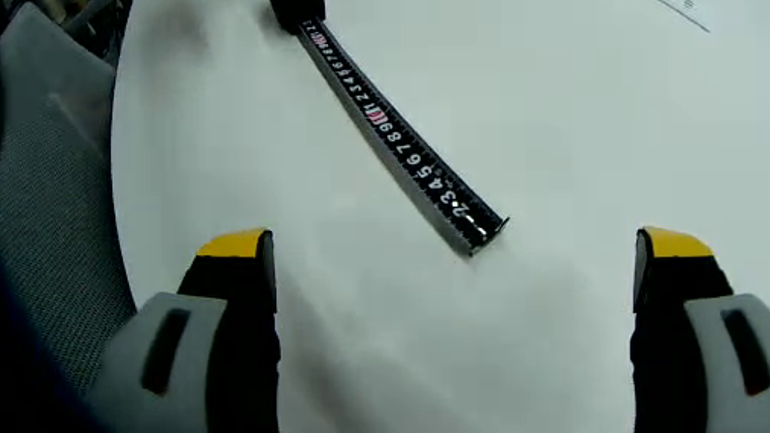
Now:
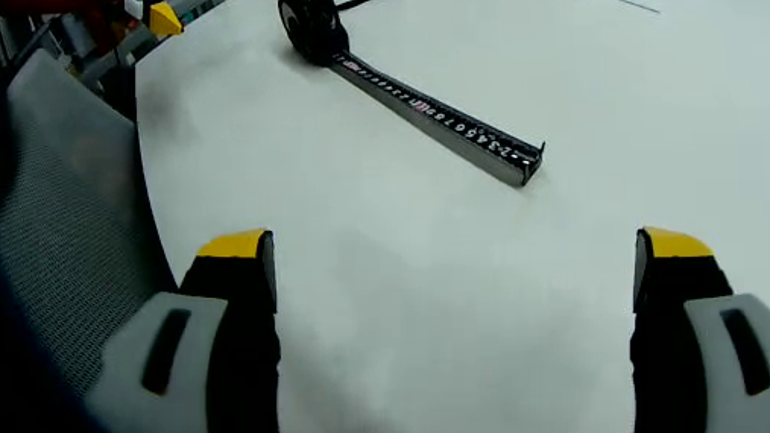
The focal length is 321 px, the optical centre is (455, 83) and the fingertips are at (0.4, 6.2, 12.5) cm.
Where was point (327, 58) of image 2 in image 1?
[296, 25]
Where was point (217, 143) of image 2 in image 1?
[184, 107]
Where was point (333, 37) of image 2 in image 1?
[308, 0]
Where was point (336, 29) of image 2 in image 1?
out of view
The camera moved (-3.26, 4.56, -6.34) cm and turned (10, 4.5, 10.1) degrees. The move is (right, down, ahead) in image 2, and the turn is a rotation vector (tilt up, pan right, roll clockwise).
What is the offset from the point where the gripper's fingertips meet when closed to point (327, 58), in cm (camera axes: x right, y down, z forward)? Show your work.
In image 1: (296, 25)
Lens distortion: too large to triangulate
Depth by eye ~ 31.8 cm
Right of the camera ~ -13.5 cm
Down from the camera ~ -2.6 cm
Offset = (right, down, depth) - fingertips = (-13.5, -2.6, 31.8) - (0.4, 6.2, 12.5) = (-13.9, -8.8, 19.3) cm
Would closing now pinch that exact spot? no
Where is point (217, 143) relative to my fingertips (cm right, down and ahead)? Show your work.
In image 1: (184, 107)
Lens distortion: too large to triangulate
Depth by eye ~ 24.2 cm
Right of the camera ~ -22.8 cm
Down from the camera ~ 5.8 cm
Offset = (right, down, depth) - fingertips = (-22.8, 5.8, 24.2) - (0.4, 6.2, 12.5) = (-23.2, -0.4, 11.7) cm
Would closing now pinch that exact spot? no
